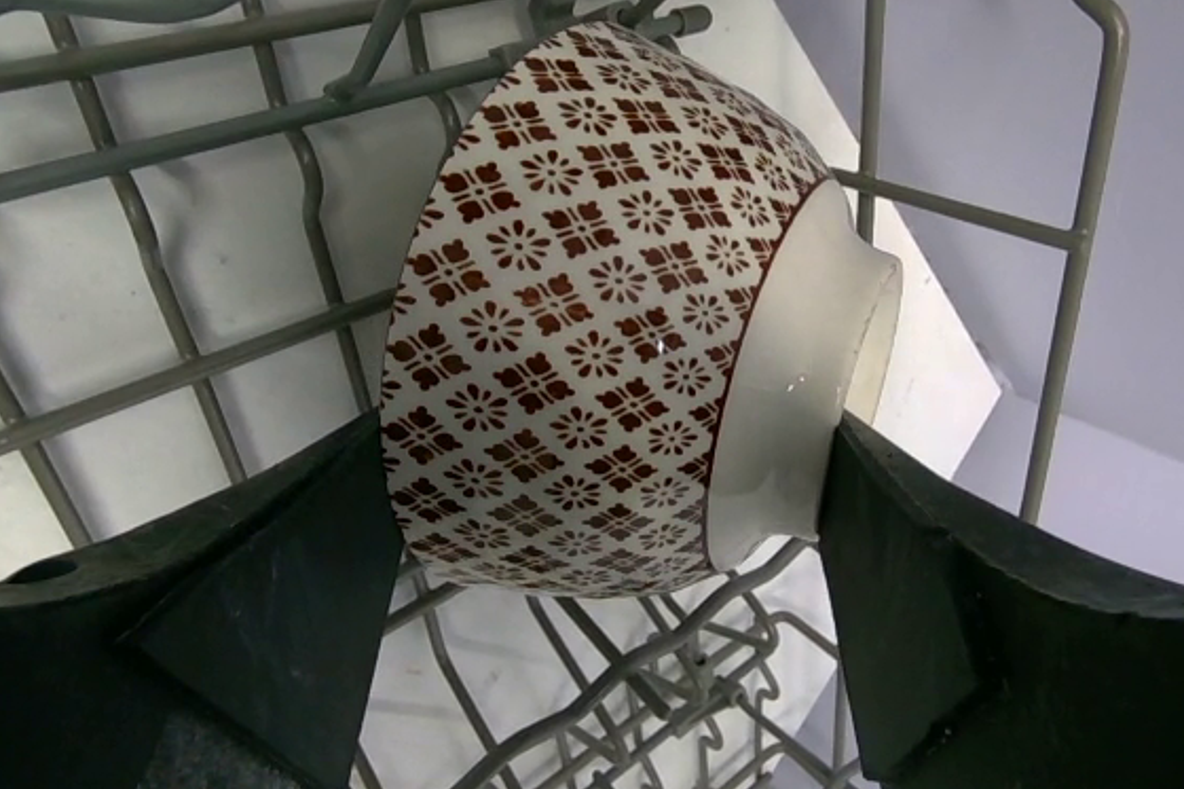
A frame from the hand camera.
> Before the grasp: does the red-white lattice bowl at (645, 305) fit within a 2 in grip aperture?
no
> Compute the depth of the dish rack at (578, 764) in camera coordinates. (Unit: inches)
Around 10.9 in.
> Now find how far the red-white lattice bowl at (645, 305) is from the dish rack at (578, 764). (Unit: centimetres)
Around 22.6 cm, point to point.
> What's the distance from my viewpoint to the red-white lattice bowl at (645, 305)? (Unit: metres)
The camera is 0.110 m from the red-white lattice bowl at (645, 305).
